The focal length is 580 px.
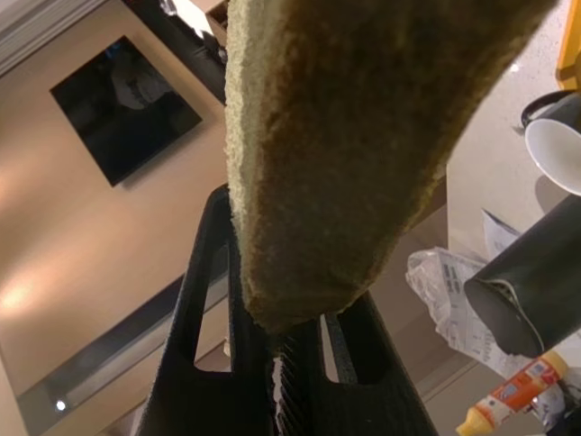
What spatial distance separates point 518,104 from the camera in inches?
29.47

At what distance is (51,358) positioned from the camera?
3148 mm

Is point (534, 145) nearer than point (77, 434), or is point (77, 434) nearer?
point (534, 145)

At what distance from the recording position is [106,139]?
12.435 ft

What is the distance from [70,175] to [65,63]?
40.59 inches

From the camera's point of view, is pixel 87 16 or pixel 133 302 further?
pixel 87 16

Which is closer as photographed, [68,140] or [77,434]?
[77,434]

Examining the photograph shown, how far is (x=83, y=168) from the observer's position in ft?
12.24

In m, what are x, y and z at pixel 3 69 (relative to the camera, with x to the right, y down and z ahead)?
(-2.248, -1.167, 4.293)

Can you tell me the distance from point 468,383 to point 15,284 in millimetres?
2660

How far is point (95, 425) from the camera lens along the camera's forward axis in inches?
116.40

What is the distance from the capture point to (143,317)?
3186mm

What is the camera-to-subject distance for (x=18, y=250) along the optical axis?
11.597ft

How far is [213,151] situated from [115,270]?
0.94 m

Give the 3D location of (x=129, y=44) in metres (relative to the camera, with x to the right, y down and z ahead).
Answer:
(-1.188, -1.275, 4.158)

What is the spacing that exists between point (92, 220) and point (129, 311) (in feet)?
2.26

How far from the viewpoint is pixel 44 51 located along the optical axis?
432.6cm

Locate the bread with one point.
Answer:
(351, 85)
